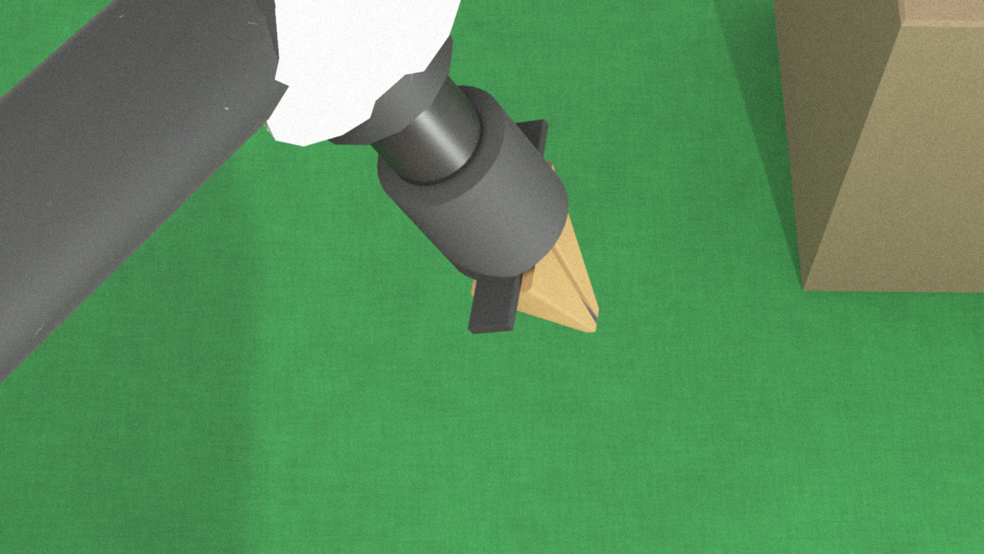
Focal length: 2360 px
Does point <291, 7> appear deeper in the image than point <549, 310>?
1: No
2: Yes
1
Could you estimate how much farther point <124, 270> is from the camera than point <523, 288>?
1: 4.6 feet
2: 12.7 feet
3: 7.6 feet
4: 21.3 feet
1
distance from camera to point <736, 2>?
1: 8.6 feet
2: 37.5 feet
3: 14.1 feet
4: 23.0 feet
1
